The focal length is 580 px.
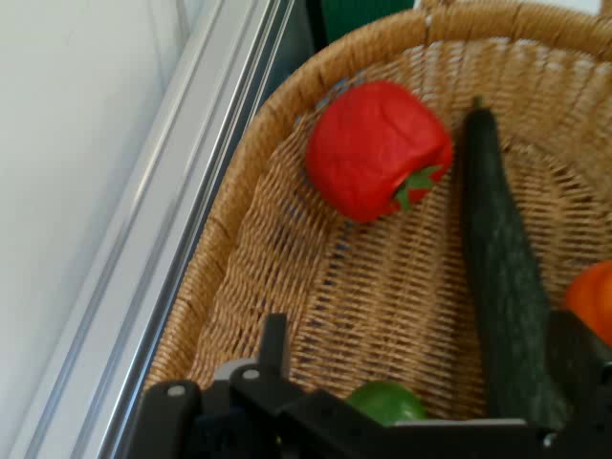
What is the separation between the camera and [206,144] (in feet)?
1.40

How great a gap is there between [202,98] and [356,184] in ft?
0.66

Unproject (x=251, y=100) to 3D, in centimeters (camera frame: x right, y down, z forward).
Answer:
(-4.3, -10.1, 45.6)

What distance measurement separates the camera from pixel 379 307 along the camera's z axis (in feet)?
1.07

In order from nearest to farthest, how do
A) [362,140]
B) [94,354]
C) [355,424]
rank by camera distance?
[355,424] → [362,140] → [94,354]

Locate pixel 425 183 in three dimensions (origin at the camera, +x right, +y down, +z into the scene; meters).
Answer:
(0.065, -0.025, 0.316)

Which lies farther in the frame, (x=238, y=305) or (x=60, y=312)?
(x=60, y=312)

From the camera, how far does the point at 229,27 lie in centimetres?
48.5

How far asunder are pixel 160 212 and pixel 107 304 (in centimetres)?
7.1

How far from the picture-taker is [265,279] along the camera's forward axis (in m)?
0.32

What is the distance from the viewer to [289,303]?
0.33 metres

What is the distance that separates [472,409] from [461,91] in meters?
0.18

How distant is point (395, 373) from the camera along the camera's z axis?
311 mm

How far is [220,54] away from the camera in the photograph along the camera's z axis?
471mm

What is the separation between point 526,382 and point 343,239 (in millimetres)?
133

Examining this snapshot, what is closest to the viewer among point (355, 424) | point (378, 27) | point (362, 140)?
point (355, 424)

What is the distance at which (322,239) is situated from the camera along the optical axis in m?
0.34

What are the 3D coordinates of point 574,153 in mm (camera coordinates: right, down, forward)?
(155, -44, 339)

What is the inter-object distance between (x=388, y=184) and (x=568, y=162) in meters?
0.12

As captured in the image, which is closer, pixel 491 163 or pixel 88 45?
pixel 491 163

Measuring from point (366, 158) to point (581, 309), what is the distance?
0.12 metres

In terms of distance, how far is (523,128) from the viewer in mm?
350
